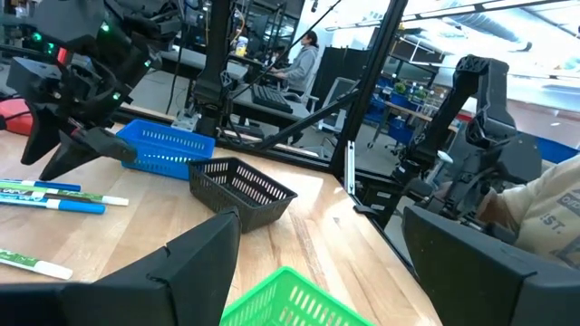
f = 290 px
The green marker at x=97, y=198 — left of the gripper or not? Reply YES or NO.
YES

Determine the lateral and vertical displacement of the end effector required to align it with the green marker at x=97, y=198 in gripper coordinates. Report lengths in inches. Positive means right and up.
-10.5, -4.5

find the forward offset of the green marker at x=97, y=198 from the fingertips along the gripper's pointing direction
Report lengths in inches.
9.6

